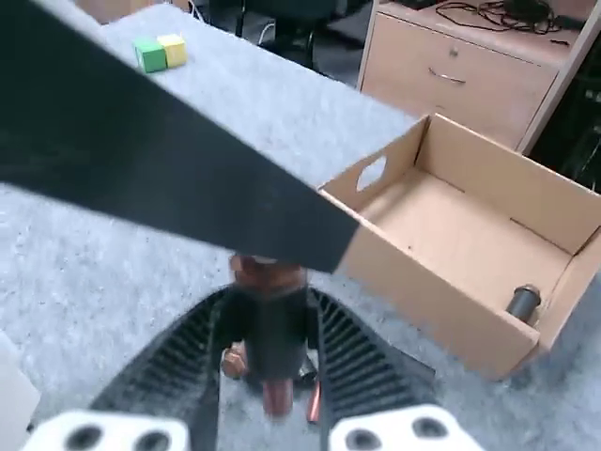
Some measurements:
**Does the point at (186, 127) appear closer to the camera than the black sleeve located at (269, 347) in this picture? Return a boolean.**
true

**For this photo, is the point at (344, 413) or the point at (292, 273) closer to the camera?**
the point at (344, 413)

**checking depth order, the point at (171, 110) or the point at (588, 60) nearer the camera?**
the point at (171, 110)

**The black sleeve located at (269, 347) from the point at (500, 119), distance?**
121.4 cm

